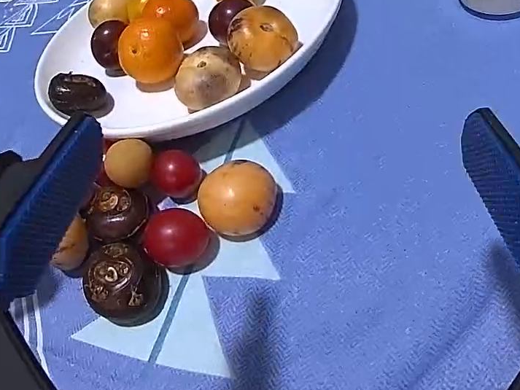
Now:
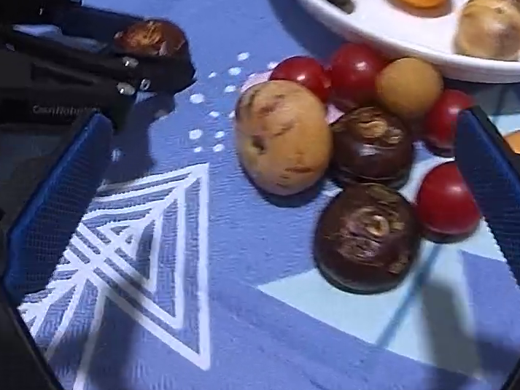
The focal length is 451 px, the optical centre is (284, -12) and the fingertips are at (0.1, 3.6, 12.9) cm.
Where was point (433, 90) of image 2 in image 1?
[142, 160]
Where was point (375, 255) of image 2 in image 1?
[112, 295]
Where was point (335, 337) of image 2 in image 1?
[121, 360]
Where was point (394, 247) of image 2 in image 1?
[127, 286]
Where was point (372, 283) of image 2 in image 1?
[131, 317]
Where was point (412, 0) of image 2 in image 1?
[146, 81]
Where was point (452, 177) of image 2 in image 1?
[164, 222]
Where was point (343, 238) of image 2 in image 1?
[91, 289]
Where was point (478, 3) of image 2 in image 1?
[185, 65]
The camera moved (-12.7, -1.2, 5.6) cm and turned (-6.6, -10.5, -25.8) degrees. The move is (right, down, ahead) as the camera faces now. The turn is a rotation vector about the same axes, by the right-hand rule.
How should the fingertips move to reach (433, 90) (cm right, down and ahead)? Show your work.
In image 1: (142, 160)
Lens distortion: too large to triangulate
Estimated depth ≈ 18.6 cm
Right of the camera ≈ 6.5 cm
Down from the camera ≈ 4.5 cm
From the fingertips = (right, down, depth) - fingertips = (6.5, 4.5, 18.6) - (0.1, 3.6, 12.9) = (6.4, 0.9, 5.7) cm
Between the fingers? no
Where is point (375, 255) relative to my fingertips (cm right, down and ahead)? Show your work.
In image 1: (112, 295)
Lens distortion: too large to triangulate
Estimated depth ≈ 13.4 cm
Right of the camera ≈ 3.1 cm
Down from the camera ≈ 9.2 cm
From the fingertips = (right, down, depth) - fingertips = (3.1, 9.2, 13.4) - (0.1, 3.6, 12.9) = (3.0, 5.6, 0.5) cm
Between the fingers? no
